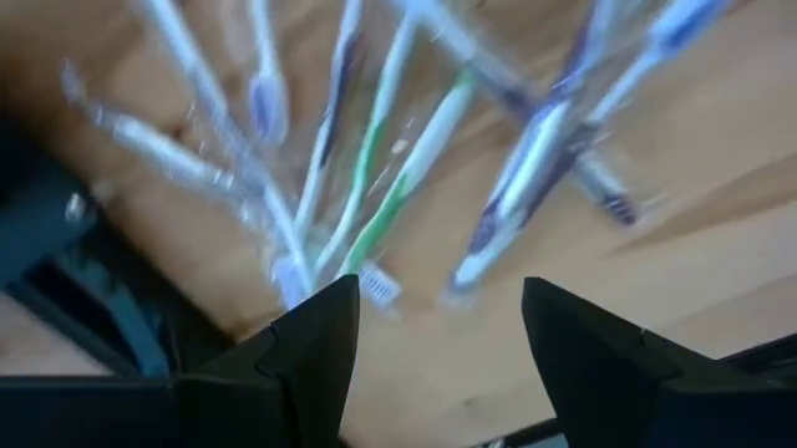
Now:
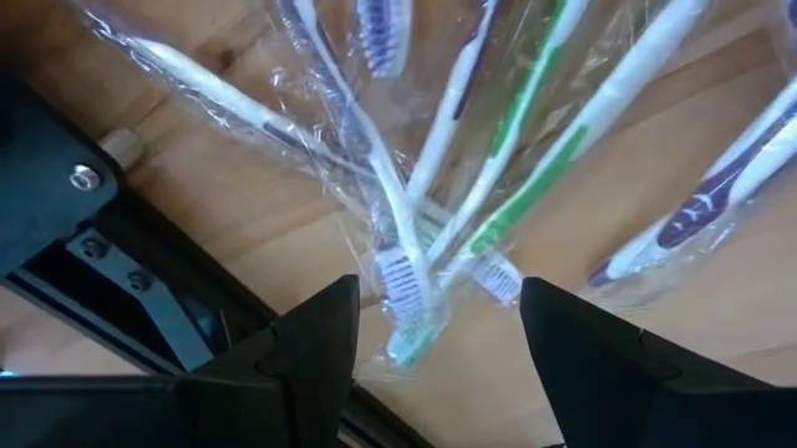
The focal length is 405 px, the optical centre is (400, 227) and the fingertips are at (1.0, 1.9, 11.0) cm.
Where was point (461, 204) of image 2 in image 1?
[336, 228]
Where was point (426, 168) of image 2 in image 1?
[307, 202]
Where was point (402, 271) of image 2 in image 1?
[295, 280]
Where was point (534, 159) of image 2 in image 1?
[380, 196]
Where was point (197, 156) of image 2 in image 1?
[157, 198]
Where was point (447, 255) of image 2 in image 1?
[331, 267]
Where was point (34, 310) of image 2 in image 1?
[24, 321]
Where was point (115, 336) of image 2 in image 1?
[86, 338]
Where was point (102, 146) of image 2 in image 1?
[91, 191]
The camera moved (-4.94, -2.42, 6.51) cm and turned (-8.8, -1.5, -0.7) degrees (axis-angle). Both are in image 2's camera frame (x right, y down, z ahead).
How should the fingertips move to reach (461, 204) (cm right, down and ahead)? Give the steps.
In image 1: (336, 228)
Lens distortion: small
Without the rotation = (336, 228) rotated by (8.8, 1.5, 0.7) degrees = (347, 165)
Shift in x = 347 − 461 = -114 px
Pixels from centre = 347 − 400 = -53 px
Depth = (focal length × move right − pixels from centre × move ahead) / shift = (405 × (-4.94) − (-53) × 6.51) / (-114) = (-2000.7 − (-345.03)) / (-114) = -1655.67 / (-114) = 14.5 cm
Right of the camera = (x − centre x) × depth / focal length = (461 − 400) × 14.5 / 405 = 2.2 cm
Down from the camera = (y − centre y) × depth / focal length = (204 − 227) × 14.5 / 405 = -0.8 cm
Offset = (right, down, depth) − fingertips = (2.2, -0.8, 14.5) − (1.0, 1.9, 11.0) = (1.2, -2.7, 3.5) cm
Would the fingertips close on that exact spot? no
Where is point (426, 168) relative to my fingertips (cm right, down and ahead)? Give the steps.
In image 1: (307, 202)
Lens distortion: small
Without the rotation = (307, 202) rotated by (8.8, 1.5, 0.7) degrees = (317, 138)
Shift in x = 317 − 426 = -109 px
Pixels from centre = 317 − 400 = -83 px
Depth = (focal length × move right − pixels from centre × move ahead) / shift = (405 × (-4.94) − (-83) × 6.51) / (-109) = (-2000.7 − (-540.33)) / (-109) = -1460.37 / (-109) = 13.4 cm
Right of the camera = (x − centre x) × depth / focal length = (426 − 400) × 13.4 / 405 = 0.9 cm
Down from the camera = (y − centre y) × depth / focal length = (168 − 227) × 13.4 / 405 = -2.0 cm
Offset = (right, down, depth) − fingertips = (0.9, -2.0, 13.4) − (1.0, 1.9, 11.0) = (-0.1, -3.9, 2.4) cm
Would the fingertips close on that exact spot? no
